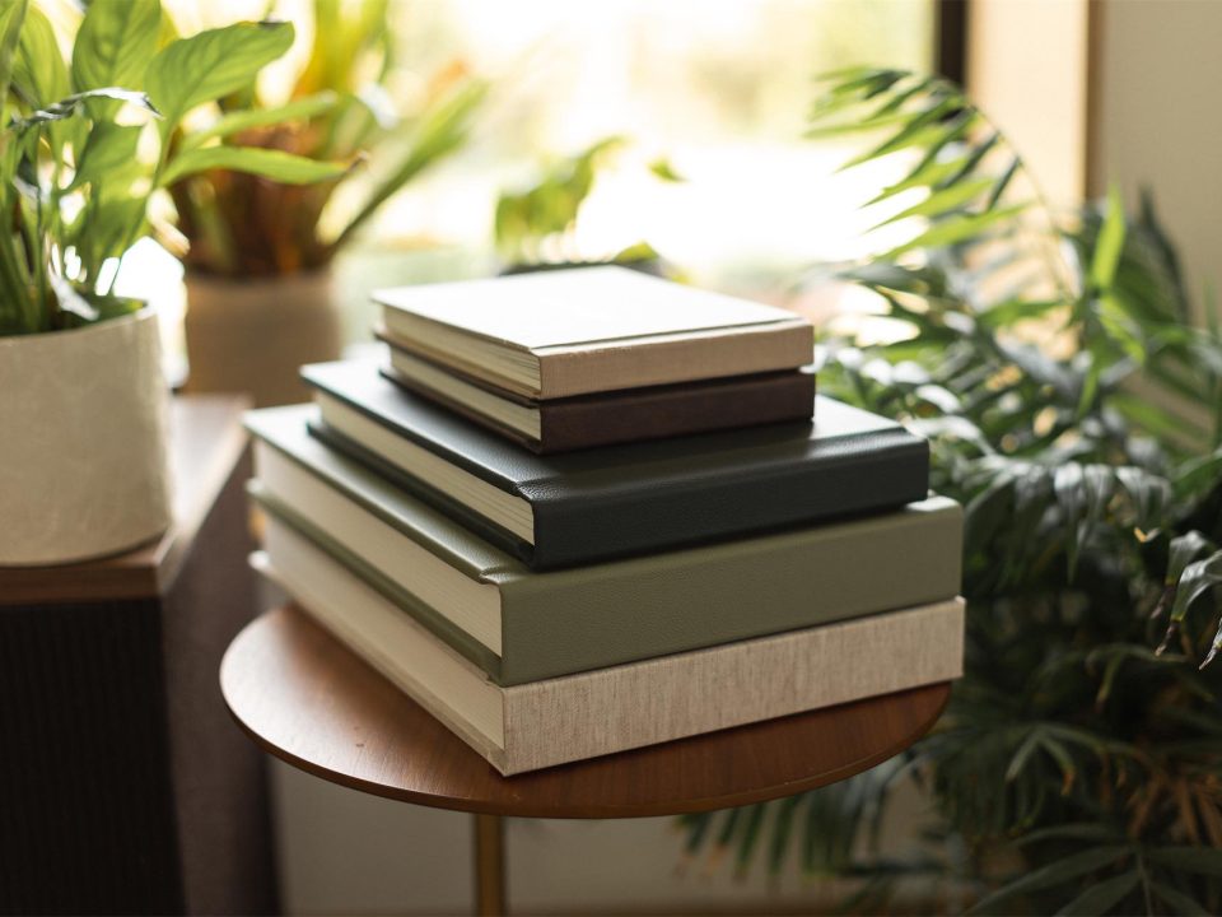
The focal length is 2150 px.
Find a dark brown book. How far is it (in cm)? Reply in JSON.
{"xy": [609, 406], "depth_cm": 112.8}
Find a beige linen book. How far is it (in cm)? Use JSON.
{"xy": [630, 685], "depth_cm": 110.5}
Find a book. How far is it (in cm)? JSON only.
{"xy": [593, 595], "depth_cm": 108.5}
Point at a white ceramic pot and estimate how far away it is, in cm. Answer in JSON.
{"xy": [260, 334], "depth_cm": 173.8}
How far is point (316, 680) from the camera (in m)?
1.227
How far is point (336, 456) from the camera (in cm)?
126.5
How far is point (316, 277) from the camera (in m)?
1.772
